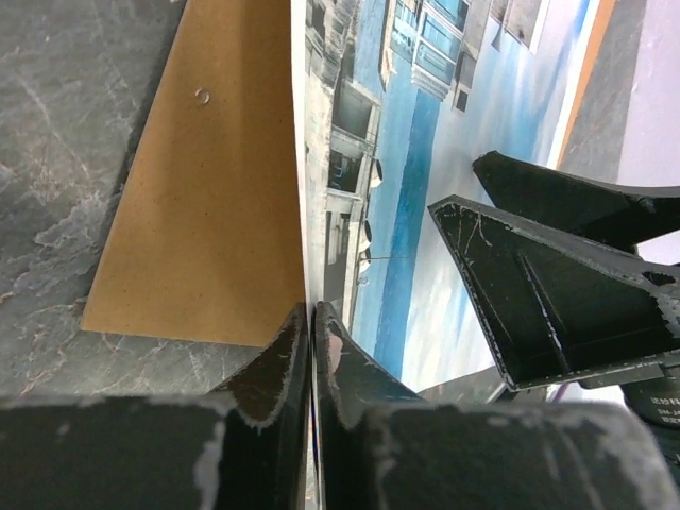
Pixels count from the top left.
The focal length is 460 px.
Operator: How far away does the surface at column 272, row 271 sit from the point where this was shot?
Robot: approximately 6.8 inches
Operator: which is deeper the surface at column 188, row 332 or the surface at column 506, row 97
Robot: the surface at column 506, row 97
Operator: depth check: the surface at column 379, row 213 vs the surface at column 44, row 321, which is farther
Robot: the surface at column 379, row 213
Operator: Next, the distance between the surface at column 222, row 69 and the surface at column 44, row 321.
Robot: approximately 3.5 inches
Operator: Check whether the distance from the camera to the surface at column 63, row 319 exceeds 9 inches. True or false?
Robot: false
